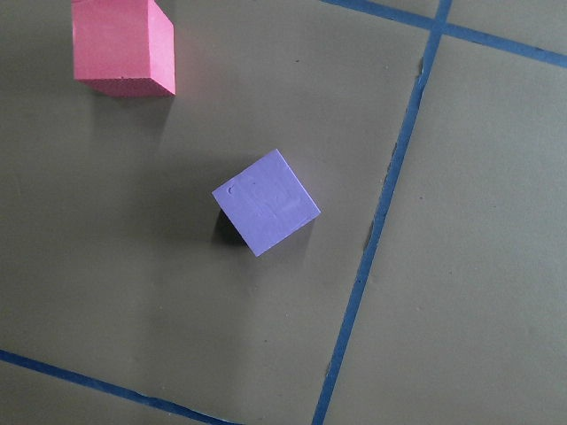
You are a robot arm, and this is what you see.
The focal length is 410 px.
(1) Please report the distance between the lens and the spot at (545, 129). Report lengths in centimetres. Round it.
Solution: 36 centimetres
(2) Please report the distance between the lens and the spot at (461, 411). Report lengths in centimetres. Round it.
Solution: 37 centimetres
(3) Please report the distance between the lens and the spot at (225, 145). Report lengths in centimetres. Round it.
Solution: 37 centimetres
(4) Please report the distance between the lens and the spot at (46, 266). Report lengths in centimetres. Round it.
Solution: 38 centimetres
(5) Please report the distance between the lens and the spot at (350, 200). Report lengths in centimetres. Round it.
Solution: 37 centimetres
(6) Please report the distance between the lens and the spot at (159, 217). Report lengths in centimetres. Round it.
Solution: 37 centimetres
